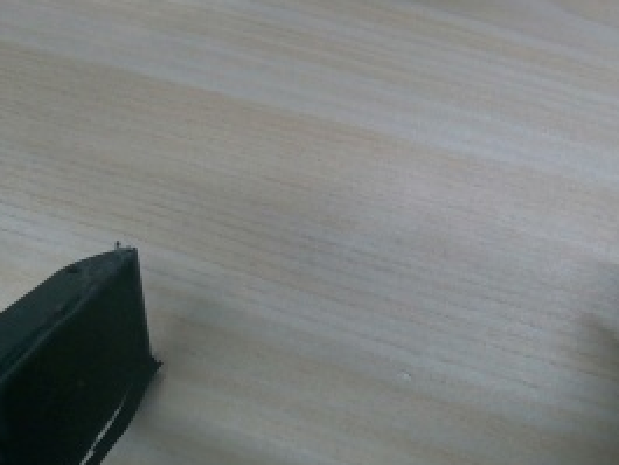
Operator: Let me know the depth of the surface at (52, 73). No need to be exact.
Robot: I'd say 5 inches.
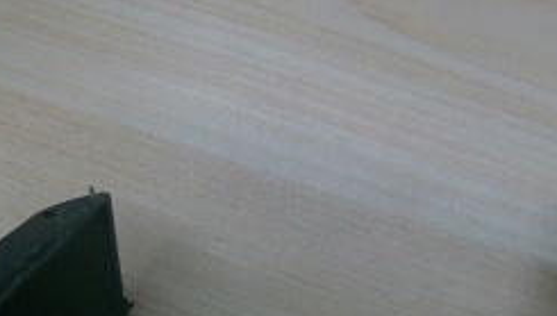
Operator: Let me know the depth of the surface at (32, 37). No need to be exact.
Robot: I'd say 5 inches.
